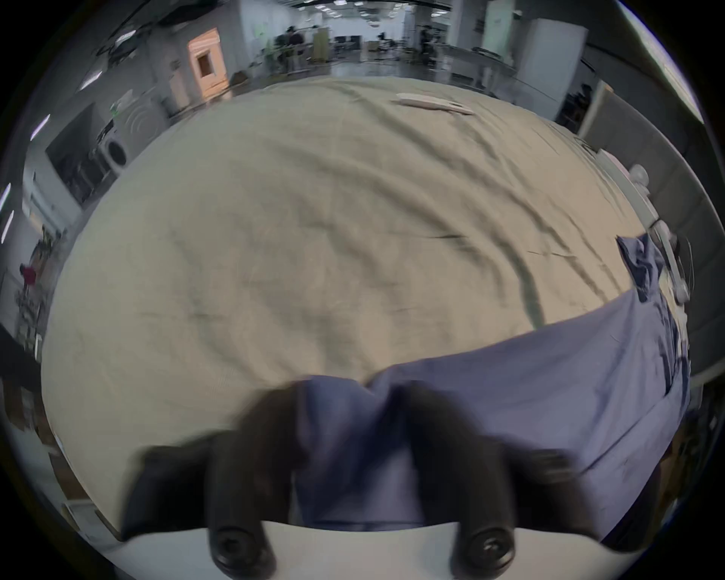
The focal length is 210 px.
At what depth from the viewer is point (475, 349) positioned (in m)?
0.115

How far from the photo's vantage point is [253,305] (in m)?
0.128

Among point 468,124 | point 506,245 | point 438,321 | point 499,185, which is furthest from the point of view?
point 468,124

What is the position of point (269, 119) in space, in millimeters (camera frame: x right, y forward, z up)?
(-171, 286, 315)

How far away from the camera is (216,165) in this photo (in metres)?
0.219

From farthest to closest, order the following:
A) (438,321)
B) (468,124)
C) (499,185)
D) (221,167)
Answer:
(468,124)
(221,167)
(499,185)
(438,321)

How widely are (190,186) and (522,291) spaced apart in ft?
1.264

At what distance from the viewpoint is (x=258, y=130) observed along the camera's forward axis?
26.2 centimetres

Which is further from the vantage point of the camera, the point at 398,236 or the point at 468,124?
the point at 468,124

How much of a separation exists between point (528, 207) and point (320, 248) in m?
0.213

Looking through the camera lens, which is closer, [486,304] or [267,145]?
[486,304]

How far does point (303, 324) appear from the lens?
123 mm

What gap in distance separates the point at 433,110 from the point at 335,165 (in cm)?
28.0

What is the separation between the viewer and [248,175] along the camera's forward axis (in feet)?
0.645

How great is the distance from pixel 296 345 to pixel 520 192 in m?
0.265

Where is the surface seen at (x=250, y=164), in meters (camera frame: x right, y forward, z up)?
(-0.135, 0.207, 0.152)

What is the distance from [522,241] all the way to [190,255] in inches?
11.50

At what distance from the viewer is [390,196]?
0.169 metres

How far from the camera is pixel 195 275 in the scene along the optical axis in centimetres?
14.0

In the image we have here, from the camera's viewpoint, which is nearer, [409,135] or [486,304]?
[486,304]

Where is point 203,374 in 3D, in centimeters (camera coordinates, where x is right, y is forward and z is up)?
(-10.4, 10.8, -5.5)

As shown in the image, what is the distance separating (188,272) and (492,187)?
0.301m

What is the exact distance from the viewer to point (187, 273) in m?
0.142
